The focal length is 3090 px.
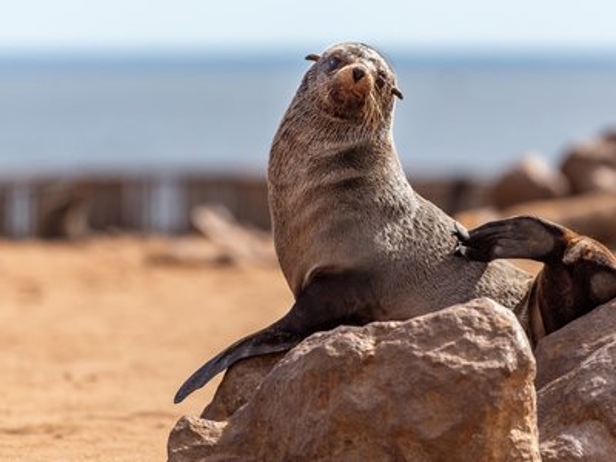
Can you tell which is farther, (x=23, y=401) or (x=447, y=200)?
(x=447, y=200)

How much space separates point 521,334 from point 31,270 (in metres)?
20.8

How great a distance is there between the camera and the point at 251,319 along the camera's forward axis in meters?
23.6

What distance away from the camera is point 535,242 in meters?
11.2

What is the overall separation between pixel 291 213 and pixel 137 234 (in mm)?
25684

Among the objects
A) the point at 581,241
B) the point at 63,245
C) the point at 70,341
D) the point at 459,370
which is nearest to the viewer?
the point at 459,370

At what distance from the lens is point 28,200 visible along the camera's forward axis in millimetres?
37163

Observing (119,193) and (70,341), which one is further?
(119,193)

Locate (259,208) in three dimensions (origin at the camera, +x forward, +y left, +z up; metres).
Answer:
(37.66, 0.59, 0.27)

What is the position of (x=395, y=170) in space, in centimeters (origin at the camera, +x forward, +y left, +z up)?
(1203, -34, 24)

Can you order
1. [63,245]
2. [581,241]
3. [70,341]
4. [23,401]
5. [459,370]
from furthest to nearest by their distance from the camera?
1. [63,245]
2. [70,341]
3. [23,401]
4. [581,241]
5. [459,370]

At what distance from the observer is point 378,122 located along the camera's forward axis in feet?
39.4

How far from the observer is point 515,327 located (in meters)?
8.94

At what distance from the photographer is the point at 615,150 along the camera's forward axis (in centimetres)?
3456

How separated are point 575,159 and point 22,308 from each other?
11.1m

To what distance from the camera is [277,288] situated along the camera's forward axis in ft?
88.9

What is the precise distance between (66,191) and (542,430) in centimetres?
2774

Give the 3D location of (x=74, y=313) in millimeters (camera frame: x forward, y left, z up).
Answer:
(24426, 1842, -650)

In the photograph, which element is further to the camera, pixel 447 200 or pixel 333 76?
pixel 447 200

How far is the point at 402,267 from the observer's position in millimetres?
11406

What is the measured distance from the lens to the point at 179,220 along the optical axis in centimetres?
3860

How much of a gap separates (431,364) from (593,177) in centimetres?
2443

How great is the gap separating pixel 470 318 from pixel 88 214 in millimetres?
28698
